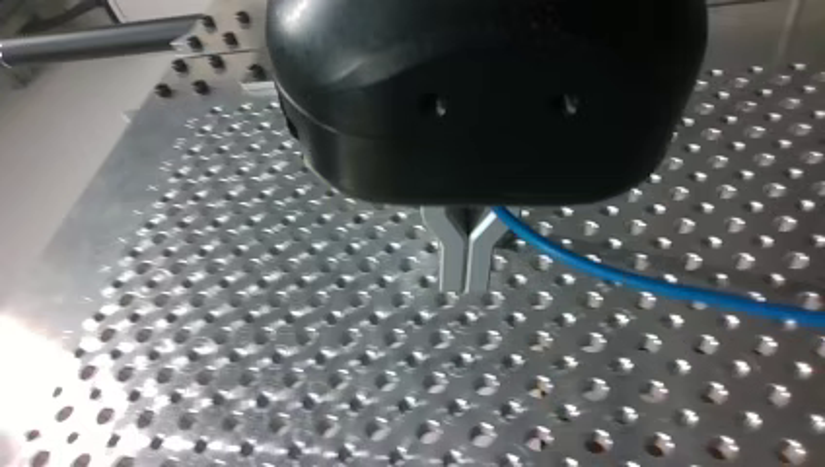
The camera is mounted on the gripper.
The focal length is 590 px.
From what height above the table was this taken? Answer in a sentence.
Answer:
The camera is 211 mm above the table.
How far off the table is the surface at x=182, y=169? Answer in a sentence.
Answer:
Measured up from the table, the surface at x=182, y=169 is at 0 mm.
